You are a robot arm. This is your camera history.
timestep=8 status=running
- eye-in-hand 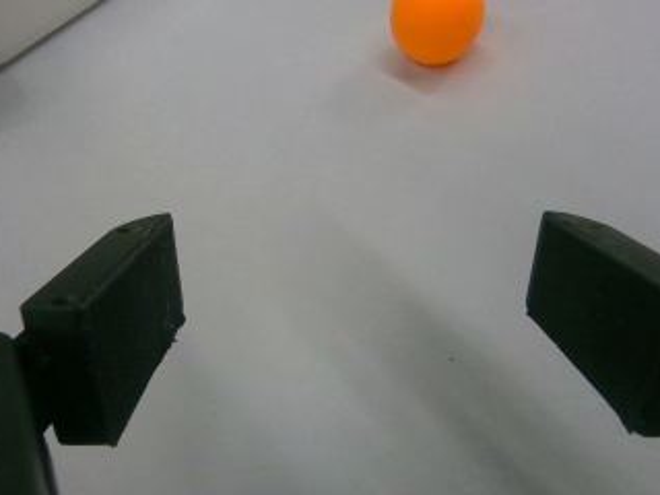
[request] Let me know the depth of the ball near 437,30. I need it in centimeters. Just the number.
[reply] 18.7
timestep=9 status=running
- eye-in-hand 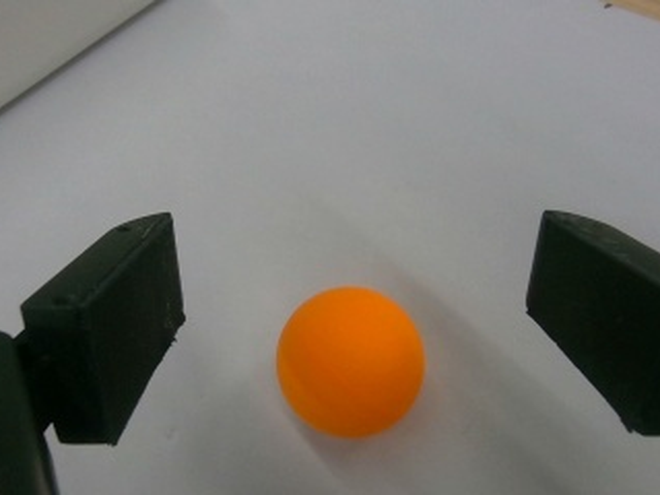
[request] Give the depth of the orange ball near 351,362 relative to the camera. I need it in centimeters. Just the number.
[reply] 11.3
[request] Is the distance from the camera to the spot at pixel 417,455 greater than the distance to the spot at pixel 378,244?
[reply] nope
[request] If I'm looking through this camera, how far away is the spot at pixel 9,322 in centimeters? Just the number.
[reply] 16.9
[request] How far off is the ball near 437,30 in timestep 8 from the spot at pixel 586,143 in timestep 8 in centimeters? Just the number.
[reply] 7.5
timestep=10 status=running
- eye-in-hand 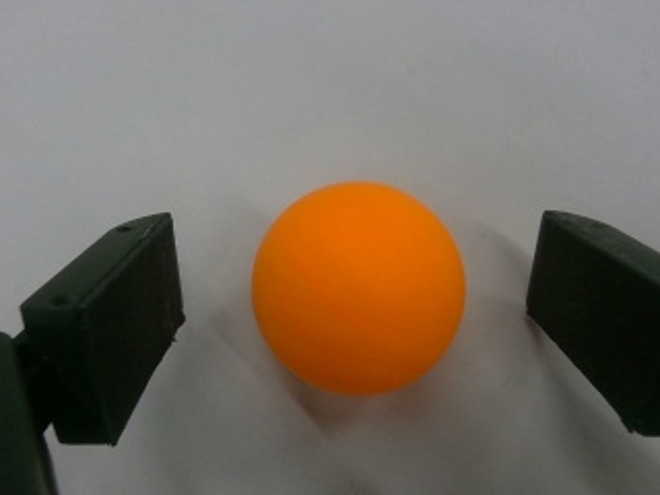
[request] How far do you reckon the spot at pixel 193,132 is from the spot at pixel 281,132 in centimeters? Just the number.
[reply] 2.6
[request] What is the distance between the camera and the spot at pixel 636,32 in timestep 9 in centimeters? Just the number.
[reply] 19.3
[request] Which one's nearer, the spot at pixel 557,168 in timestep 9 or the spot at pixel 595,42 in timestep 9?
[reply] spot at pixel 557,168 in timestep 9
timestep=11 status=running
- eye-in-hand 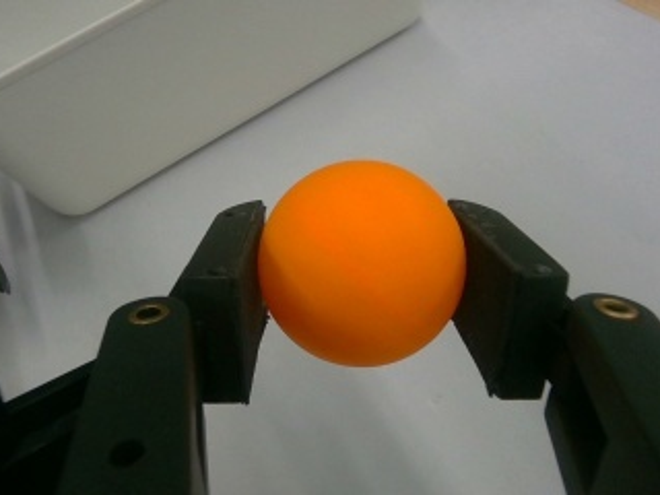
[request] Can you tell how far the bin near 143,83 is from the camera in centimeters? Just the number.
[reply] 21.9
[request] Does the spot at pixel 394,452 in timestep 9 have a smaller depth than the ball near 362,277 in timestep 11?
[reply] nope
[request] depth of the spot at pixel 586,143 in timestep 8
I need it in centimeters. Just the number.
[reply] 17.4
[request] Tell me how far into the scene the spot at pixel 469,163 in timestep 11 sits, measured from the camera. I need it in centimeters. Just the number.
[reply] 24.1
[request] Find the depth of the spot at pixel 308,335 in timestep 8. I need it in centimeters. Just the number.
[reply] 15.6
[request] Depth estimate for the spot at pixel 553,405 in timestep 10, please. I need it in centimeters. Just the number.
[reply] 9.6
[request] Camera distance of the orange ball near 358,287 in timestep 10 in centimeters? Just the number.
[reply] 7.7
